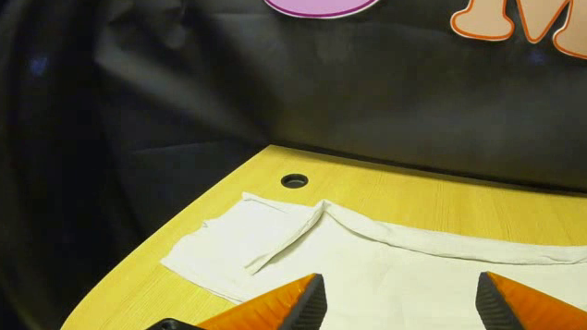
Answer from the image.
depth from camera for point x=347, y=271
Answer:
352 mm
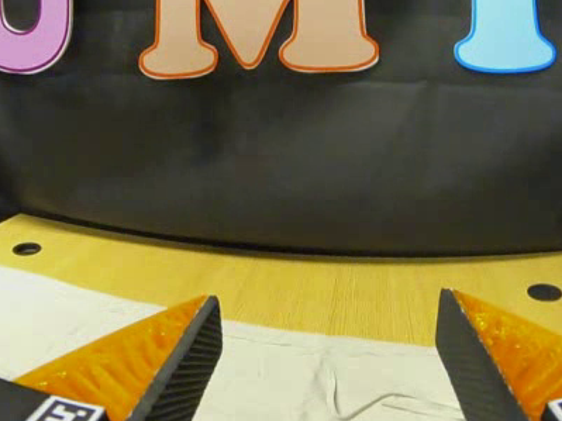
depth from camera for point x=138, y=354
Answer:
118 mm
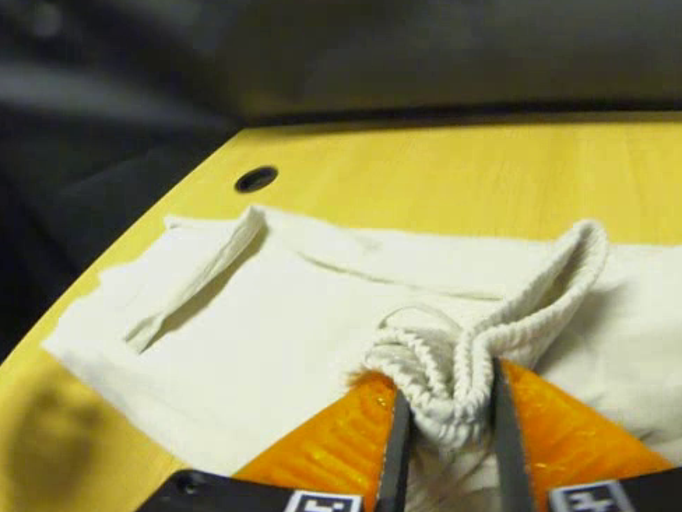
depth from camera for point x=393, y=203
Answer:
425 mm
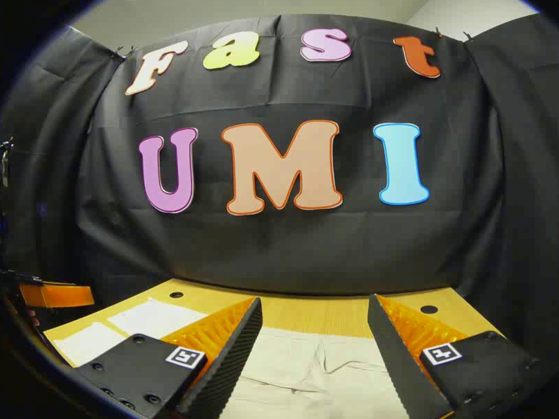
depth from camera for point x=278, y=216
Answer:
550 mm
